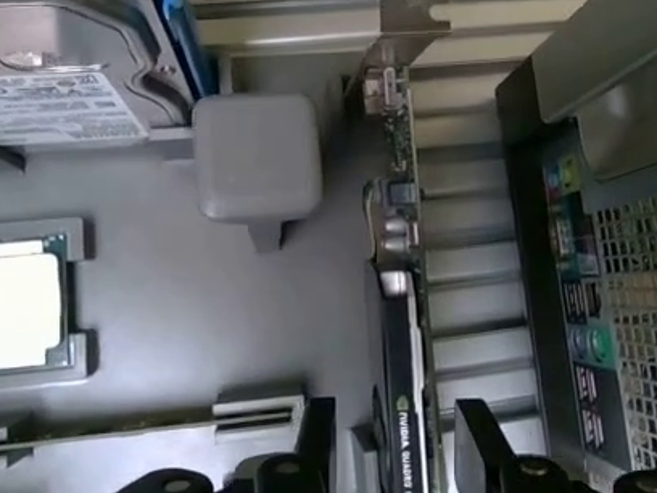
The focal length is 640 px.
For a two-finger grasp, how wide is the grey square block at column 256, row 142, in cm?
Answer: 2.8 centimetres
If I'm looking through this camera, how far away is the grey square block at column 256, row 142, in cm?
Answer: 14.2 centimetres
